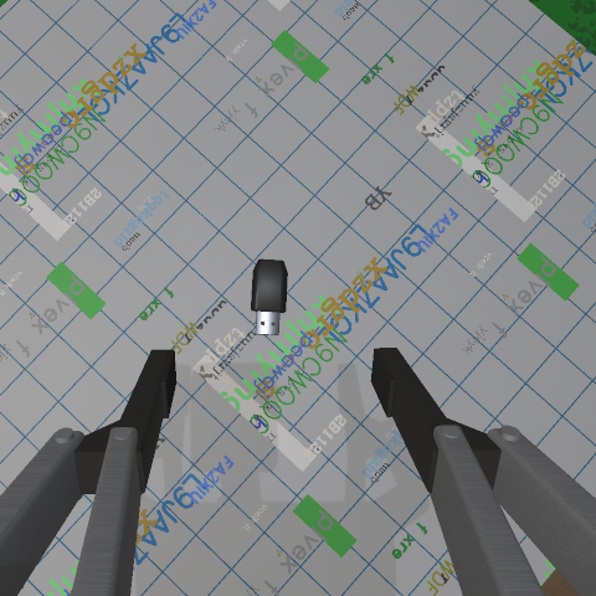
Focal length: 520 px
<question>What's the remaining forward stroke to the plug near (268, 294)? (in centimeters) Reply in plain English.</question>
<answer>Depth-wise, along the approach, the plug near (268, 294) lies in front of the fingers by 8.4 centimeters.</answer>
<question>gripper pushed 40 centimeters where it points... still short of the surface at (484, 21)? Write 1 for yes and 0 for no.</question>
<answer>0</answer>
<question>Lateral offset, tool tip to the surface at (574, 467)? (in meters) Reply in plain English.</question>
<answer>The horizontal offset in the image from the tool tip to the surface at (574, 467) is 0.158 meters right.</answer>
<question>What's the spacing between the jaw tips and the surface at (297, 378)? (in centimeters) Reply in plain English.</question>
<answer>From the fingertips, the distance to the surface at (297, 378) comes to 8.8 centimeters.</answer>
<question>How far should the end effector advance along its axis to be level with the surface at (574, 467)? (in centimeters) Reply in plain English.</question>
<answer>Projected onto the approach axis, the distance from the fingertips to the surface at (574, 467) comes to 5.2 centimeters.</answer>
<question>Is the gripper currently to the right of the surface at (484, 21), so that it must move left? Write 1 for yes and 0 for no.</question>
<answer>0</answer>
